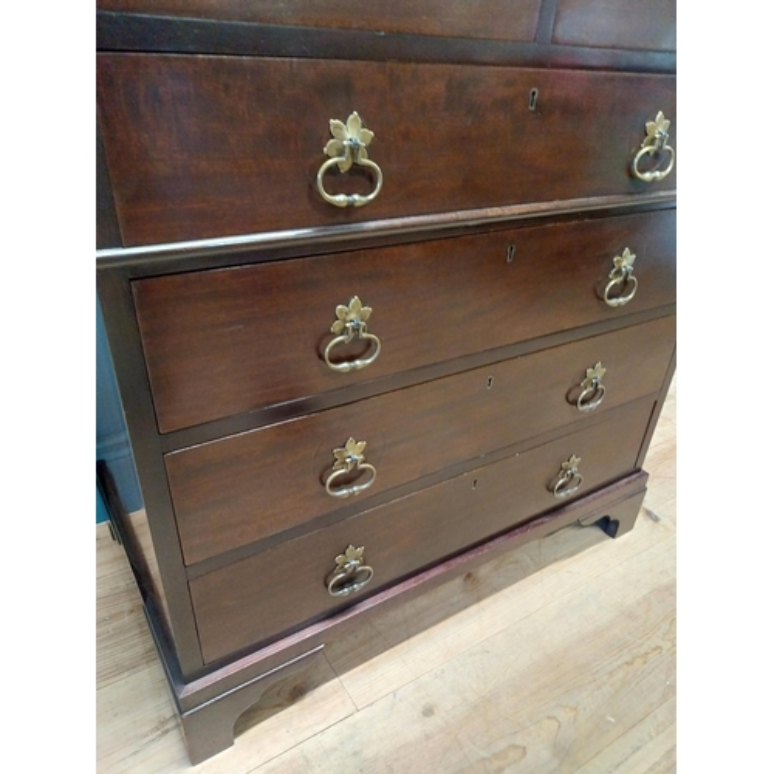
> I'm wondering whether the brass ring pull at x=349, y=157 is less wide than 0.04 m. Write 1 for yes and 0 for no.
0
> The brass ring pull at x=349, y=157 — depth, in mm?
958 mm
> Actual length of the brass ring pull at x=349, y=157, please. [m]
0.110 m
